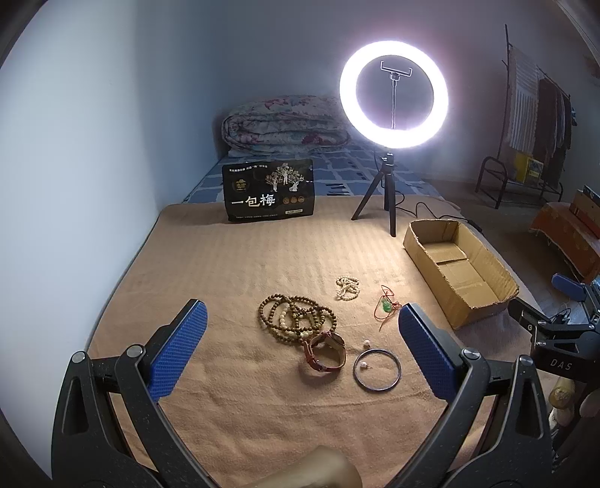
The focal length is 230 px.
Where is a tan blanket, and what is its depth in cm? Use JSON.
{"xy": [239, 262], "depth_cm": 47.1}
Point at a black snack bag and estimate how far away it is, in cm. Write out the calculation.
Position in the image: (268, 189)
Endpoints: (223, 194), (314, 186)
Apparent span = sqrt((314 - 223)**2 + (194 - 186)**2) = 91 px
Physical span ~ 23.6 cm
Depth = focal length * physical span / apparent span = 230 * 23.6 / 91 = 59.6 cm
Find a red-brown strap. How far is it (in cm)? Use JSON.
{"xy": [325, 351], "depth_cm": 30.6}
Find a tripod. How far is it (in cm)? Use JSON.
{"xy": [393, 90], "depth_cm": 40.6}
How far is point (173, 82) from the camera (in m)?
0.596
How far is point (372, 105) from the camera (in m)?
0.444
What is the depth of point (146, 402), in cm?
4.2
